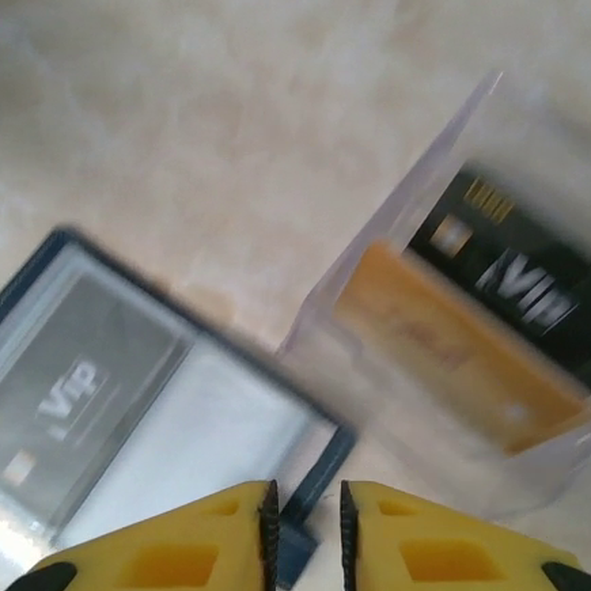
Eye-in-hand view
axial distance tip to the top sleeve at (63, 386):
4 in.
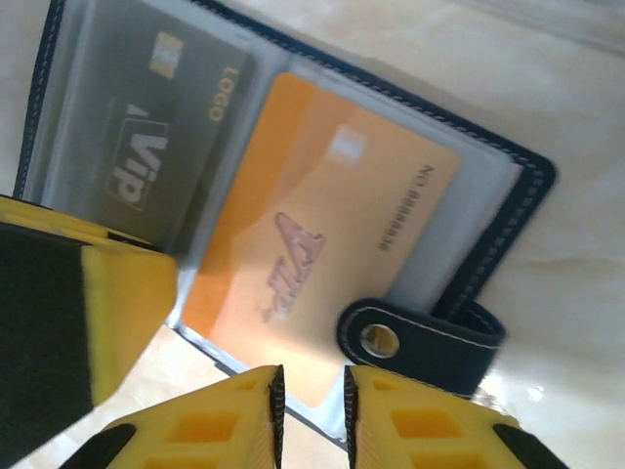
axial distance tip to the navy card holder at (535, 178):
1 in.
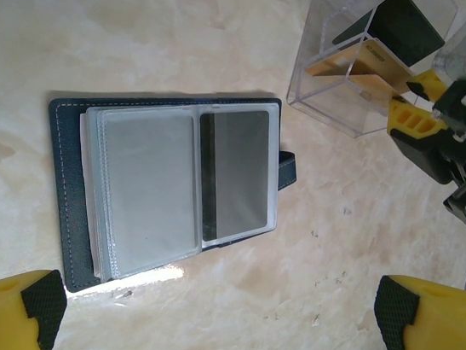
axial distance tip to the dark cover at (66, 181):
3 in.
